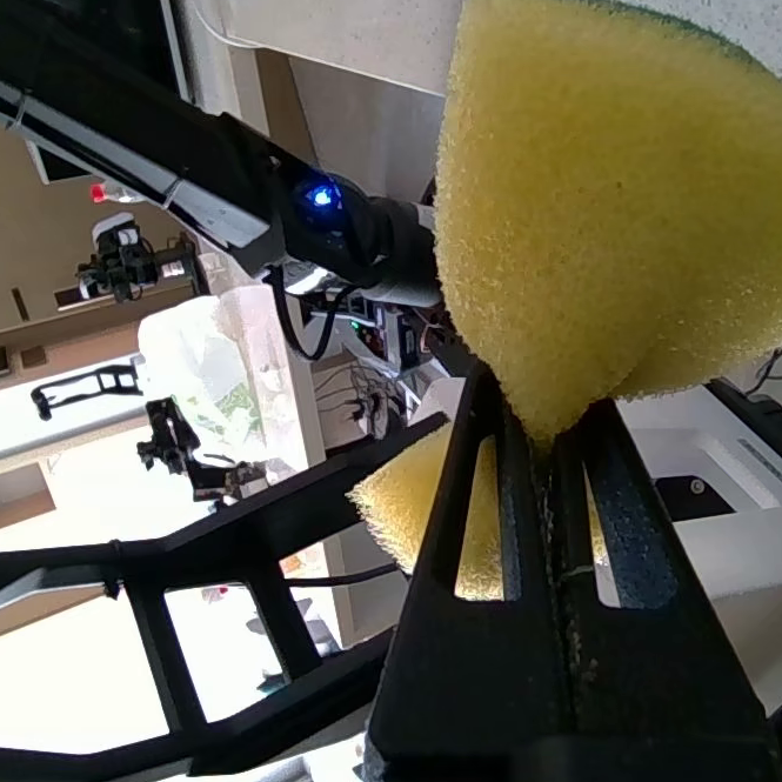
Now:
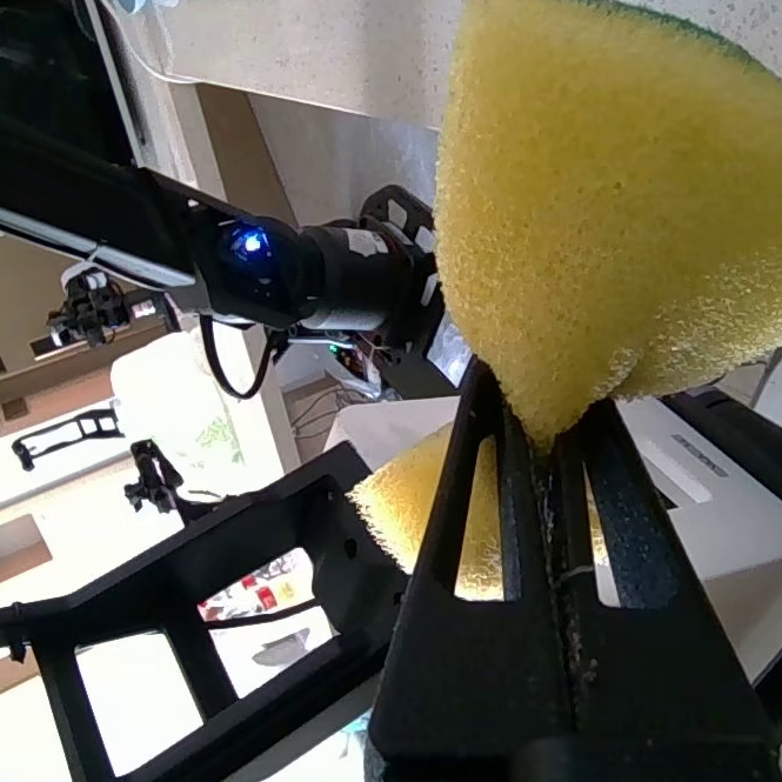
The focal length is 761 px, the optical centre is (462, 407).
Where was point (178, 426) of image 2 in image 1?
[199, 389]
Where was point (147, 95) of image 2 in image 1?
[204, 56]
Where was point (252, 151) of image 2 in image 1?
[292, 121]
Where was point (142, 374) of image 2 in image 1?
[167, 334]
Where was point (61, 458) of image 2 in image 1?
[78, 410]
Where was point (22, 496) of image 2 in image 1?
[33, 444]
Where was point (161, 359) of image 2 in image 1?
[188, 320]
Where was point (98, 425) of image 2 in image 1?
[117, 380]
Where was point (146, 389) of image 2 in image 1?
[170, 350]
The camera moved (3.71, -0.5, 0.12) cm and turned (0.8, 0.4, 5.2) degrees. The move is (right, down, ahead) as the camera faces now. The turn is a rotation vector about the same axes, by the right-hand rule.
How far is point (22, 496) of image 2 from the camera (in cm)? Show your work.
In image 1: (33, 444)
Lens distortion: small
Corrected for the turn = (33, 444) rotated by (-0.8, -0.4, -5.2) degrees = (31, 494)
Disparity in x = 31 - 22 = 9 px, too small to triangulate
Estimated depth ≈ 319.5 cm
